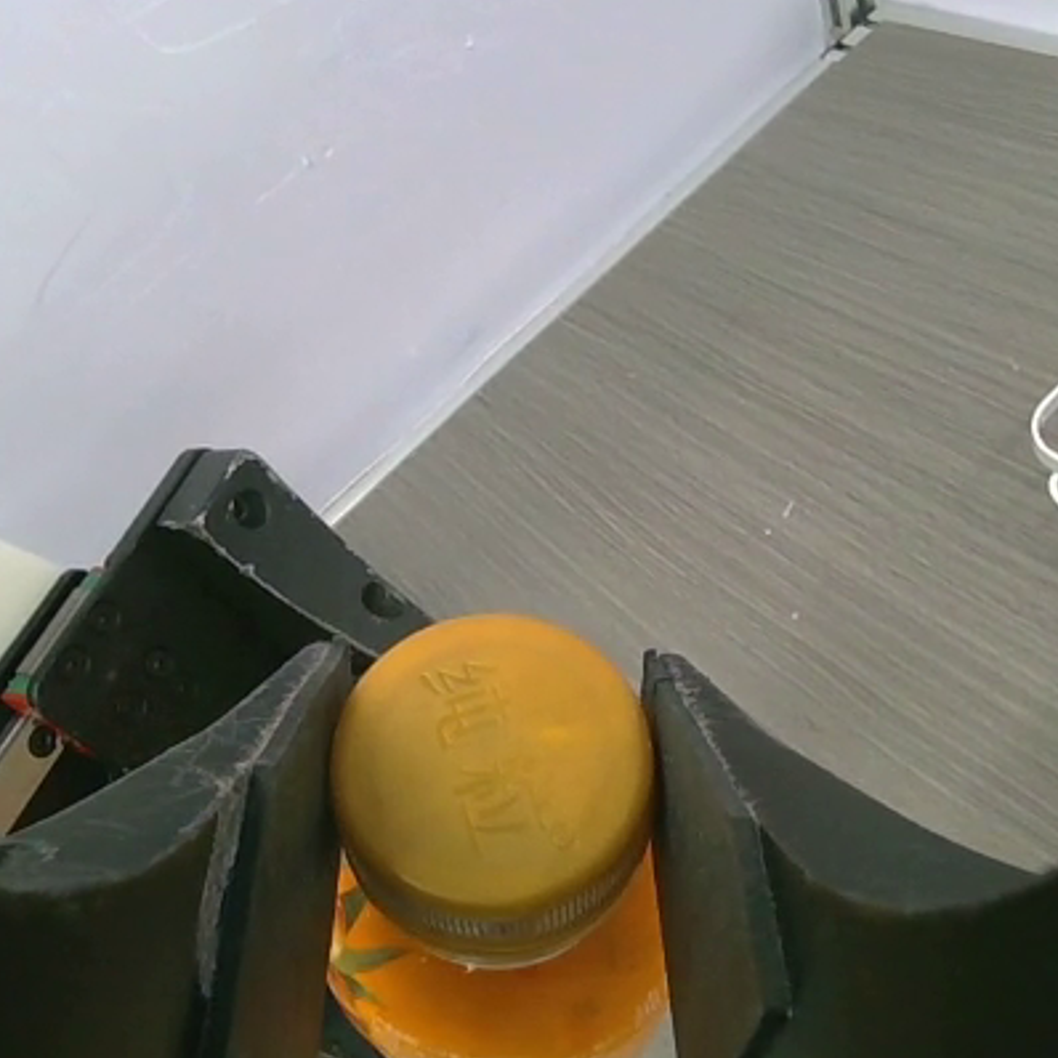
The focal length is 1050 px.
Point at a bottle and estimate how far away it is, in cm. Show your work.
Location: (466, 867)
Opposite edges: (344, 867), (649, 867)
Size in the image = 649 − 344 = 305 px
Real size ≈ 3.7 cm
Depth = focal length × real size ÷ size in the image = 1050 × 3.7 ÷ 305 = 12.7 cm
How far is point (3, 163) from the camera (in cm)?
54.7
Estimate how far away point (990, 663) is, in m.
0.481
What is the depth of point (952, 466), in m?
0.544
